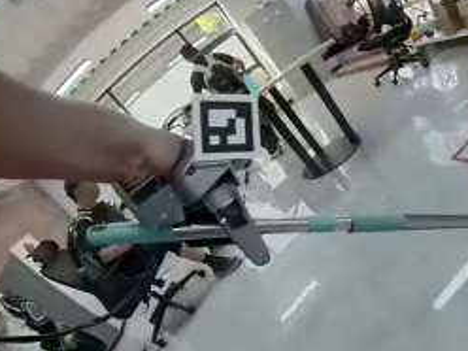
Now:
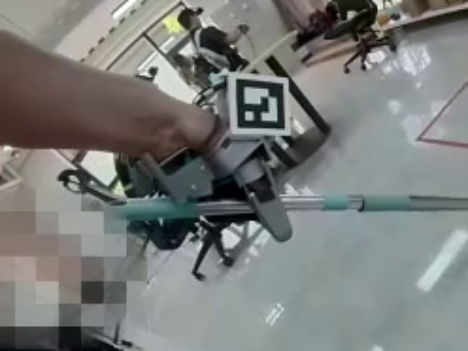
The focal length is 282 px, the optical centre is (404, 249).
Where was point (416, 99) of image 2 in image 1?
[446, 117]
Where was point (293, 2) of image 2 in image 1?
[326, 13]
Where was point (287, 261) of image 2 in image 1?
[305, 271]
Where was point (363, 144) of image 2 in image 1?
[392, 159]
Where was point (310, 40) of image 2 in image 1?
[341, 51]
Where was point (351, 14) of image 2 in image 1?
[386, 27]
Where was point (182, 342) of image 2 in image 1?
[188, 342]
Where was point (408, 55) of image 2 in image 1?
[437, 72]
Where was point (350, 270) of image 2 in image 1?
[373, 286]
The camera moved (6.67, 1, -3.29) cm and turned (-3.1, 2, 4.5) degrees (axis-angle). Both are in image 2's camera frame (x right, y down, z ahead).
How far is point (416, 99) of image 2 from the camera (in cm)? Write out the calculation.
Same point in image 1: (446, 117)
Lens distortion: too large to triangulate
Depth ~ 157.6 cm
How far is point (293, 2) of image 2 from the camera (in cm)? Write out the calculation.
Same point in image 1: (326, 13)
Lens distortion: too large to triangulate
Depth ~ 361.1 cm
